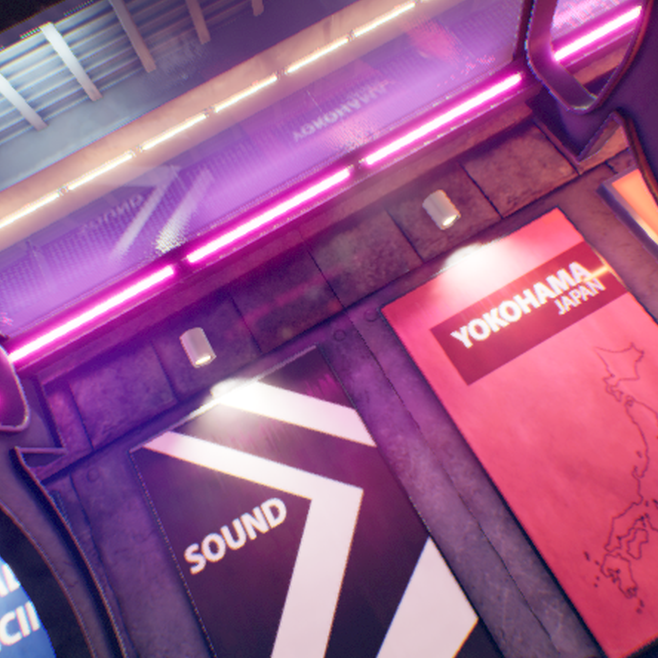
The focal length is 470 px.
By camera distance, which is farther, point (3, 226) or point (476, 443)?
point (3, 226)

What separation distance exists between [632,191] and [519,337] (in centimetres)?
235

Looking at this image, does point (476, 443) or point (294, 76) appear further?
point (294, 76)

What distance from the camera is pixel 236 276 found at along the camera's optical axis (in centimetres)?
614

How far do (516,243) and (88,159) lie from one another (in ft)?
39.8

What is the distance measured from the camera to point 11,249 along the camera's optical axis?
1662 centimetres

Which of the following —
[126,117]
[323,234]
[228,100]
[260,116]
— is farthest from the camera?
[260,116]

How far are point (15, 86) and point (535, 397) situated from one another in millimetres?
14165

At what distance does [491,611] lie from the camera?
5255 mm

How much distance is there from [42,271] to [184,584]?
4.93 m

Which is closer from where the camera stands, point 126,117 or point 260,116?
point 126,117

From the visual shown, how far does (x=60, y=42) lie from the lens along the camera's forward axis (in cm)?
1106

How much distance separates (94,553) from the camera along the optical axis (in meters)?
5.54

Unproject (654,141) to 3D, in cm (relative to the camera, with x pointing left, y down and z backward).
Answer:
(-321, -187, -490)

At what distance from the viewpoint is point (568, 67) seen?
5696 mm

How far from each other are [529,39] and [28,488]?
711cm

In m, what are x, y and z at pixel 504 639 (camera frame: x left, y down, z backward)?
(-1.81, 3.23, -5.19)

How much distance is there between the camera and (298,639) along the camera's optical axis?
511cm

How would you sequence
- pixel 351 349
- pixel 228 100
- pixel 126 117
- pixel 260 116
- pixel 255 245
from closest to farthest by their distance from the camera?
pixel 255 245
pixel 351 349
pixel 126 117
pixel 228 100
pixel 260 116

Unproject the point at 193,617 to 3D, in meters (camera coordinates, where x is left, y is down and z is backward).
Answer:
(1.54, 3.22, -5.32)

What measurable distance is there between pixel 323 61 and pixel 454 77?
30.3 ft

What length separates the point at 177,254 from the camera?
5.38 m

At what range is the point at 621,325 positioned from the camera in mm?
5836
